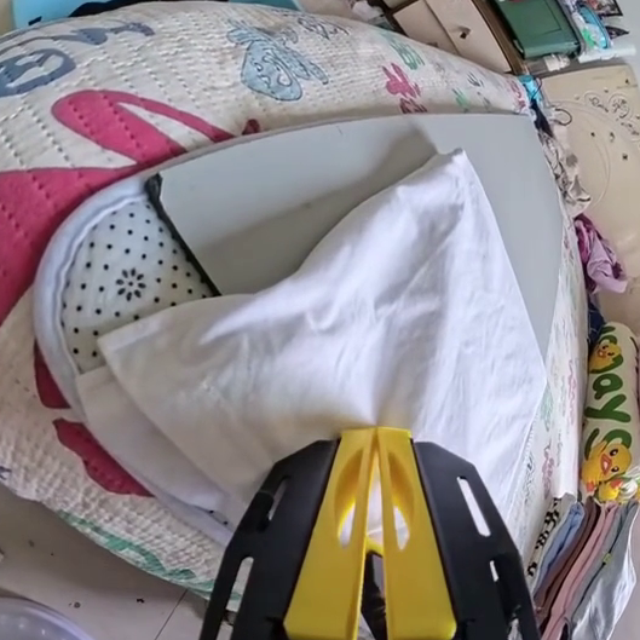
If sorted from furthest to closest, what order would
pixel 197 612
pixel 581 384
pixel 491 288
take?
pixel 581 384 > pixel 197 612 > pixel 491 288

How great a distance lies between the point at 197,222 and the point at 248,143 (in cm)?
5.1

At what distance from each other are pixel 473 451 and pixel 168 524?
0.210m

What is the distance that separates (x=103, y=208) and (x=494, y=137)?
0.595 metres

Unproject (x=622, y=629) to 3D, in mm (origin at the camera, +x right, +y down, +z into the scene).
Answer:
(1224, 1156, 584)

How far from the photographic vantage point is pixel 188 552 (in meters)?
0.154

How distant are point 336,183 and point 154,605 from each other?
69.2 cm

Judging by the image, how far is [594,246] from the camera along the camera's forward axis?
144.7cm

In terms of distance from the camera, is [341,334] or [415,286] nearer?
[341,334]

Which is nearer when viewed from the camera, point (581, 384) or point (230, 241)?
point (230, 241)

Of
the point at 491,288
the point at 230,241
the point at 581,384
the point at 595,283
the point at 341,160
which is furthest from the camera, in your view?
the point at 595,283

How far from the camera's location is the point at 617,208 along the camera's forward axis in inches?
57.20

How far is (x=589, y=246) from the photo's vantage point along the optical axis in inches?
57.12

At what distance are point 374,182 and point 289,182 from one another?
0.072 m

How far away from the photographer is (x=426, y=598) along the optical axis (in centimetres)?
5.0

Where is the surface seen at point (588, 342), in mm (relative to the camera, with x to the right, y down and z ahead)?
(1320, 27, 1366)

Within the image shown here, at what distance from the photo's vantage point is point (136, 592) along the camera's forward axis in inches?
16.54

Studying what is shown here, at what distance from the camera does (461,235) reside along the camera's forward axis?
0.812 feet

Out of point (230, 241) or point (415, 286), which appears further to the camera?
point (415, 286)

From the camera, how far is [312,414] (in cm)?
13.4

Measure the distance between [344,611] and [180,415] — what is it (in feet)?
0.253

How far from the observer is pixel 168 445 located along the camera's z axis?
0.350 ft

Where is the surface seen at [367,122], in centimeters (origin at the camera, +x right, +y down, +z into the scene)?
(2.7, -14.1, 22.6)
